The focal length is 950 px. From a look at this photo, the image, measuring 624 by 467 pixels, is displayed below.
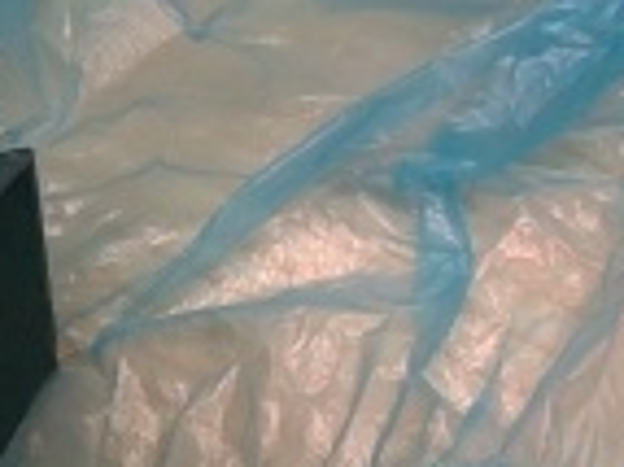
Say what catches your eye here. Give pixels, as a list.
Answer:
- bag [381,45]

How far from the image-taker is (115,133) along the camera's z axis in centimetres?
12.0

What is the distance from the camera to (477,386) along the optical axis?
0.106 metres

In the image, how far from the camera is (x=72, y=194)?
0.110 meters

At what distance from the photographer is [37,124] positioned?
0.116 metres

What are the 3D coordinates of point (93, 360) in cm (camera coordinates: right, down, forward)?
(-2.2, 1.3, 10.0)

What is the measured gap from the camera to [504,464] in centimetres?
10.2

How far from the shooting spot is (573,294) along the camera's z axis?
0.355 feet

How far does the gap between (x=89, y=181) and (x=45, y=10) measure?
0.100 ft

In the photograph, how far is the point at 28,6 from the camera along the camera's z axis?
12.7 centimetres

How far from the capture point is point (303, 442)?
0.105 meters

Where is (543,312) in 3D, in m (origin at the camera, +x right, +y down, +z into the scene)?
(0.027, 0.009, 0.108)
